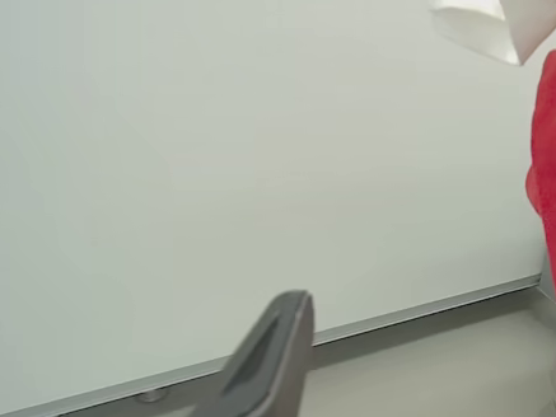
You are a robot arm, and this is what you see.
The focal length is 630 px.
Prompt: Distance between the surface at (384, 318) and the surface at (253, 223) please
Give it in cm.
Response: 24.2

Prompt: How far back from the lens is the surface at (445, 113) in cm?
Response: 68.7

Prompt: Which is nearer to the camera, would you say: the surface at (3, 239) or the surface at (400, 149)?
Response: surface at (3, 239)

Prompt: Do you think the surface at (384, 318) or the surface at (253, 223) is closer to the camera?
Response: surface at (253, 223)

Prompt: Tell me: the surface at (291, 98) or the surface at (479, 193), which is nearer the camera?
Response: surface at (291, 98)

